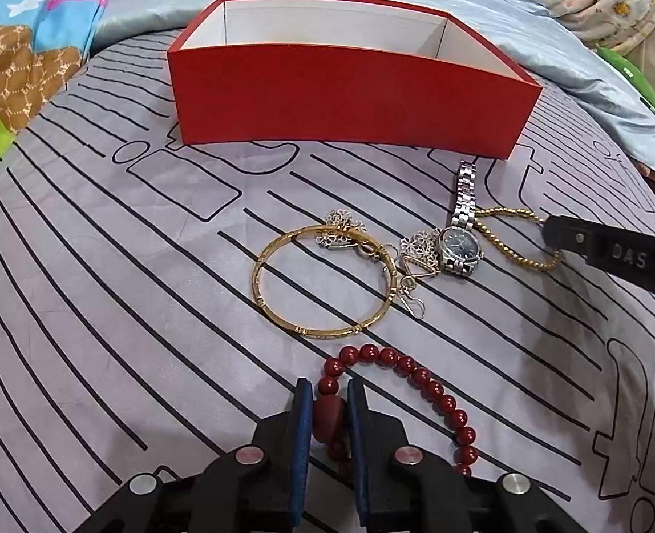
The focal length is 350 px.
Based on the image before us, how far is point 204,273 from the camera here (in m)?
0.150

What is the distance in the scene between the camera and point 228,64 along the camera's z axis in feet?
0.528

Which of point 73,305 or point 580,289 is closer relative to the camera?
point 73,305

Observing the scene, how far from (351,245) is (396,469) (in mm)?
113

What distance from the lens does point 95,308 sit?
134 millimetres

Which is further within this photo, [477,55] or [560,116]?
[560,116]

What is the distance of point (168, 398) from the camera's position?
4.62 inches

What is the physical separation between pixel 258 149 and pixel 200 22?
12.3cm

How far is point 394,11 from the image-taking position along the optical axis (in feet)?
0.920

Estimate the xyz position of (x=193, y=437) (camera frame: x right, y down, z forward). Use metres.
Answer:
(-0.049, 0.061, 0.110)

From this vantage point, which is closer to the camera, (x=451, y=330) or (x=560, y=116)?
(x=451, y=330)

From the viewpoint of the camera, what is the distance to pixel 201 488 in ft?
0.186

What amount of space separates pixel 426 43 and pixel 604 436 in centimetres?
37.5

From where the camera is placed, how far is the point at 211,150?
7.82 inches

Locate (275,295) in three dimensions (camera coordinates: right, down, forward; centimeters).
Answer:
(-2.2, 1.2, 14.9)

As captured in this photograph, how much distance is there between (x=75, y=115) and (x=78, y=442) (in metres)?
0.260

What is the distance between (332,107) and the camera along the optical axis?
19.2 cm
